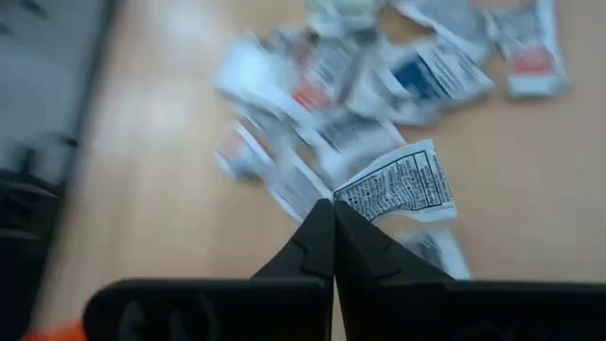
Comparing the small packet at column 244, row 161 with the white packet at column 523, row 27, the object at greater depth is the small packet.
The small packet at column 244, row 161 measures 3.2 centimeters across.
